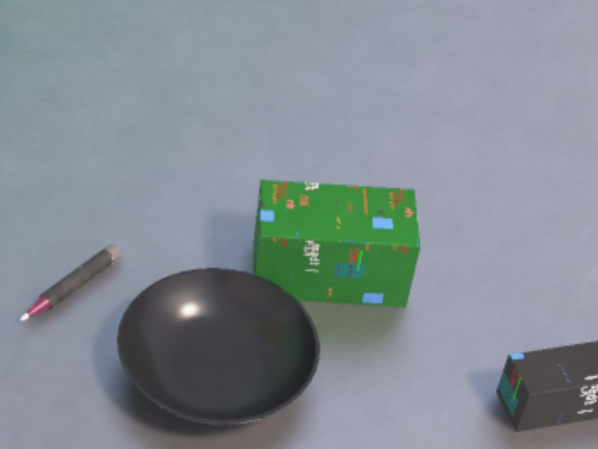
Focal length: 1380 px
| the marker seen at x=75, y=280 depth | 1106 millimeters |
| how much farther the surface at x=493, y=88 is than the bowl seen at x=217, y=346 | 273 millimeters |
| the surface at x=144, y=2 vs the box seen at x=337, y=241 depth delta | 319 millimeters |
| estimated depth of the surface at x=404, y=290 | 1126 millimeters |
